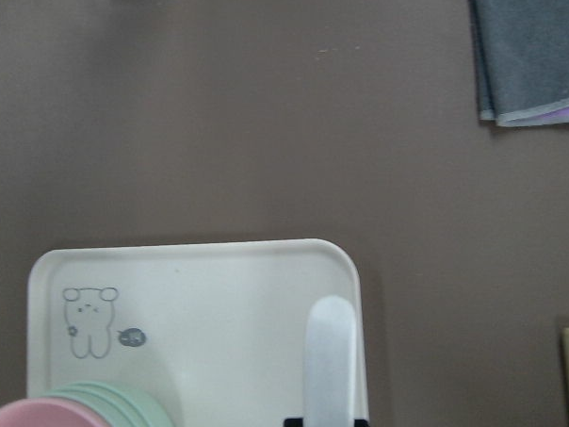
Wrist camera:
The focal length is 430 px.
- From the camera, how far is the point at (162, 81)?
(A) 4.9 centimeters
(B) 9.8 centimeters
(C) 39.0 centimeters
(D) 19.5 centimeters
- C
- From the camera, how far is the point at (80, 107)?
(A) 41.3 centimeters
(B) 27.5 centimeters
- A
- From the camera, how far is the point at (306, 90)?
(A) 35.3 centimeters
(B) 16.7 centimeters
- A
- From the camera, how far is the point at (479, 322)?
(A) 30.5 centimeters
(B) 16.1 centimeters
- A
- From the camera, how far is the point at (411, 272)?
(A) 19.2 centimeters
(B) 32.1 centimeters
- B
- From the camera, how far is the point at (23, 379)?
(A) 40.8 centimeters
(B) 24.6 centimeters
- A
